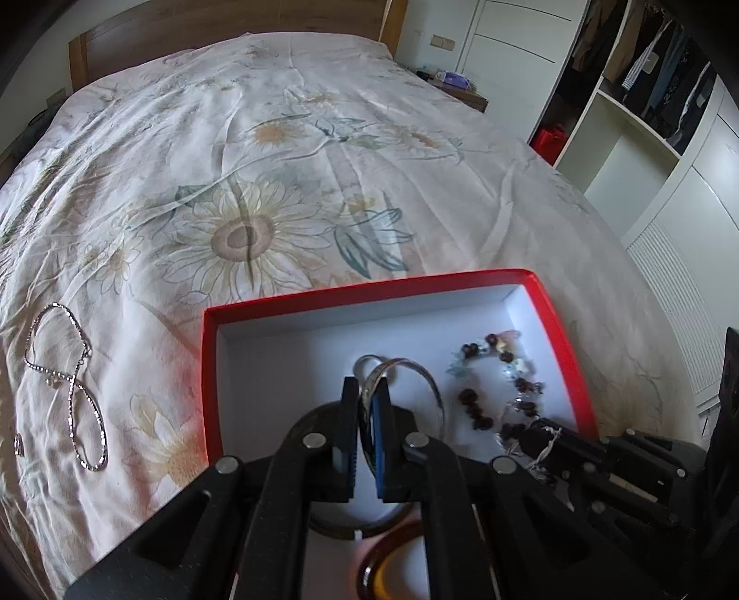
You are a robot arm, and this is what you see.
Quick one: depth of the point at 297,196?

0.223 m

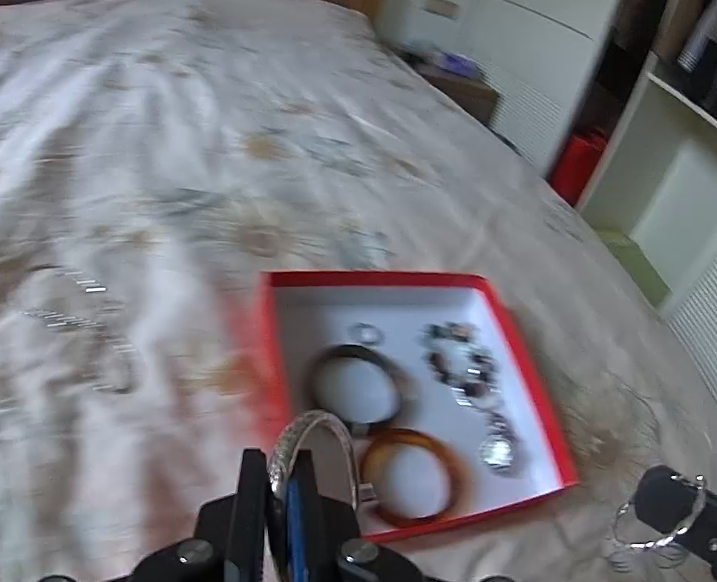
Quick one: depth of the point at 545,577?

0.256 m

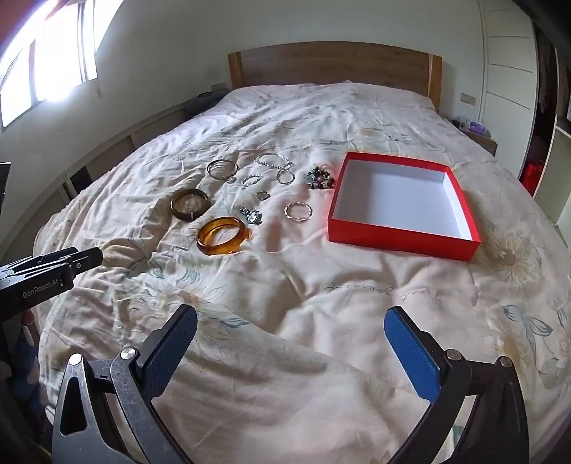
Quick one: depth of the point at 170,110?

1.493 m

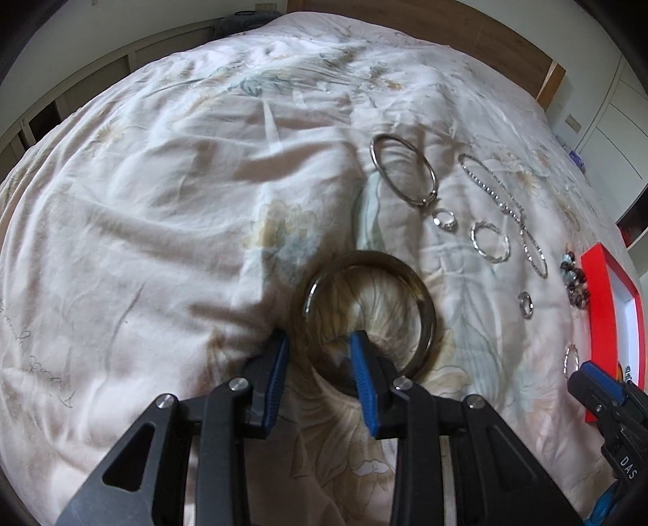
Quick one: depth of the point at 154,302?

0.096 m

